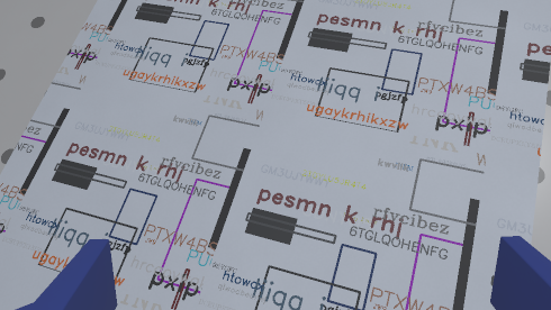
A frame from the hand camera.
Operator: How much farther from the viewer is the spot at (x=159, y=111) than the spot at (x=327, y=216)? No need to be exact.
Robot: 31 mm
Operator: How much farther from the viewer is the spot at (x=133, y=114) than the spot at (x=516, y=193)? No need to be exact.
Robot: 38 mm
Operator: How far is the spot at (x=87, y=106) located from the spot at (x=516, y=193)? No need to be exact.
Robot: 180 mm
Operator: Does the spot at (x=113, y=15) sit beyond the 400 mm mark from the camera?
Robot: no
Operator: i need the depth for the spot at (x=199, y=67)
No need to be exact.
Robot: 215 mm
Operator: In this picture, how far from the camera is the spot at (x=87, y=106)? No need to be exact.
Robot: 215 mm
